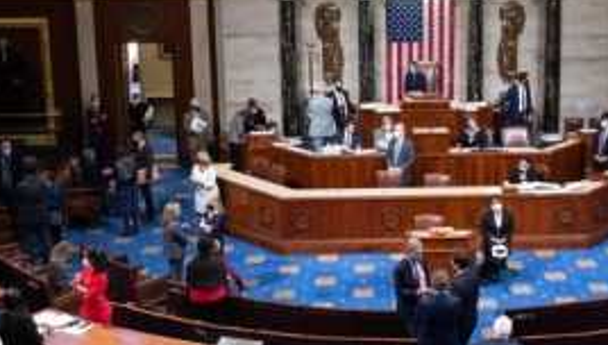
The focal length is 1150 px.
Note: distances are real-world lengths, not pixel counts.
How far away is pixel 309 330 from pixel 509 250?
3662 mm

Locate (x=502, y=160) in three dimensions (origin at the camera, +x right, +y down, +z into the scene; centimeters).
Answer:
(252, -15, 1452)

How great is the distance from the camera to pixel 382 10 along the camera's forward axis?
683 inches

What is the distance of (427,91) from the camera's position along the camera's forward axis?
16398 mm

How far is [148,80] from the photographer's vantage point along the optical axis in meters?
21.6

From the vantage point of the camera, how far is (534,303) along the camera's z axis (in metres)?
11.7

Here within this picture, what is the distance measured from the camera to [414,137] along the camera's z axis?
14.7 meters

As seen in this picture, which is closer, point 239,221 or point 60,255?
point 60,255

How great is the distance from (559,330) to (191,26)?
991 cm

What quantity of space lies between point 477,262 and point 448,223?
3.92 metres

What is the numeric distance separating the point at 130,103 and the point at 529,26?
6273mm

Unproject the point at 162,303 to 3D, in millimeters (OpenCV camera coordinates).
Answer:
(-1331, 1234, 11266)

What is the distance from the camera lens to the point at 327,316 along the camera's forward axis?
9.54 metres

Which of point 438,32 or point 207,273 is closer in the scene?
point 207,273

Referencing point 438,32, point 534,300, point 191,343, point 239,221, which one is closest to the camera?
point 191,343

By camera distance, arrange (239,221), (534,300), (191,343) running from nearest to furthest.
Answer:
(191,343) → (534,300) → (239,221)

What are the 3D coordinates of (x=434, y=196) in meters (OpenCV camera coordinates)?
(1.53, 0.28, 13.45)

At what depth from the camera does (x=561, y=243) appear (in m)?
13.5

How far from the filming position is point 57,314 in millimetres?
9314

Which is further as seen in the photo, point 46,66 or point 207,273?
point 46,66

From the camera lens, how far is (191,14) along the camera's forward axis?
17807 mm

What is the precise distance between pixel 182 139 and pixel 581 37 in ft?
20.6

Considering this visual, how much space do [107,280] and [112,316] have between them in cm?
80
